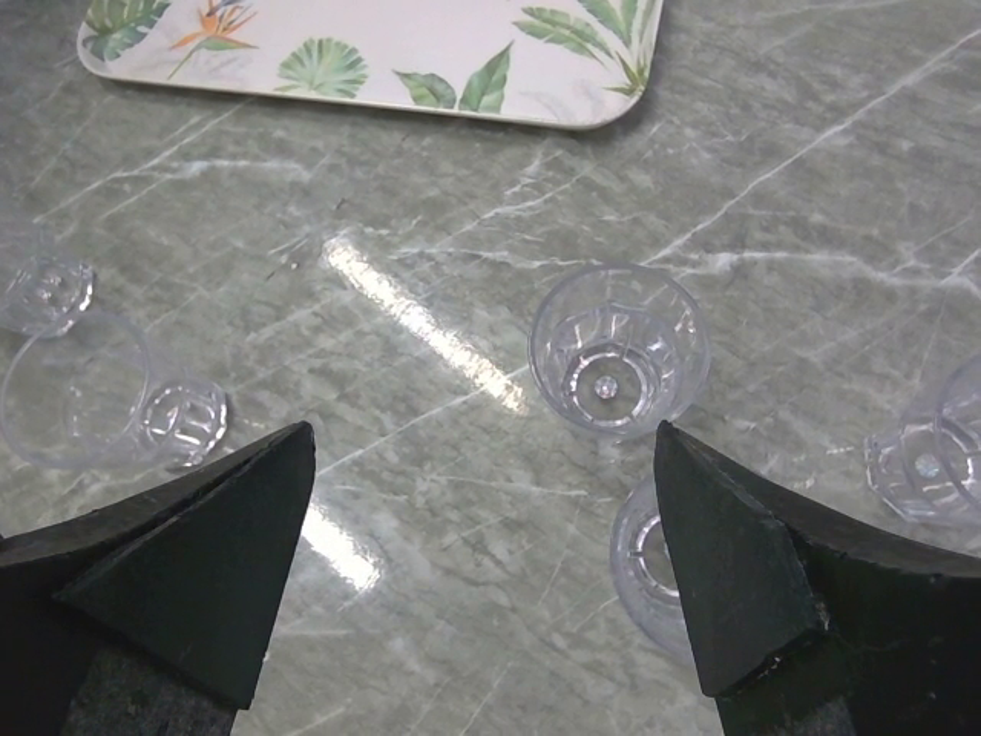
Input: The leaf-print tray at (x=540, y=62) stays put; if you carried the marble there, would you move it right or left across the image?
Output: right
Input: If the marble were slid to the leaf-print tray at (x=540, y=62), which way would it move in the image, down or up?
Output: up
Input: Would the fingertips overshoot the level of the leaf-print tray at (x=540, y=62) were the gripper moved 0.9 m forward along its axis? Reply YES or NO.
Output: YES
